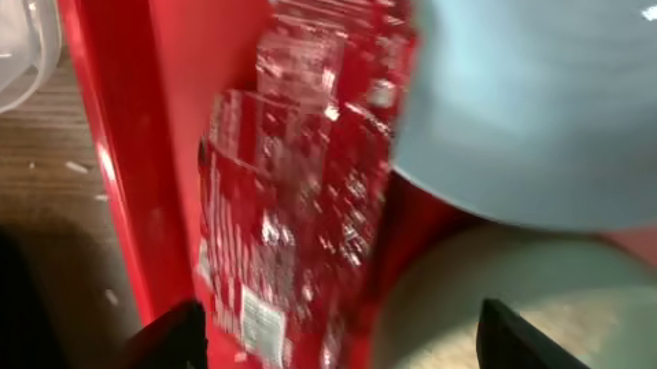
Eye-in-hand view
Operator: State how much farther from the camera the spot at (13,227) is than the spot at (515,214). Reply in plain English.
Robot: The spot at (13,227) is farther by 25 mm.
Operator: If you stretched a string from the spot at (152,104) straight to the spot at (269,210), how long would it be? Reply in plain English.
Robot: Close to 45 mm.
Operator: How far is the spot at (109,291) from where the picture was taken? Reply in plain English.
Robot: Roughly 168 mm from the viewpoint.
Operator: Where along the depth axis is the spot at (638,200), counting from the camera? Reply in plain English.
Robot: 127 mm, roughly.
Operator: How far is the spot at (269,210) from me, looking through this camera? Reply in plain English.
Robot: Depth: 115 mm.
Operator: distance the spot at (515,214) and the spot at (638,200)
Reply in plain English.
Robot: Roughly 38 mm in a straight line.
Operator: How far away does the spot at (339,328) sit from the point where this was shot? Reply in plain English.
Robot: Depth: 129 mm.
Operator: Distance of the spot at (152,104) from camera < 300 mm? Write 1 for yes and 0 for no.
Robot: 1
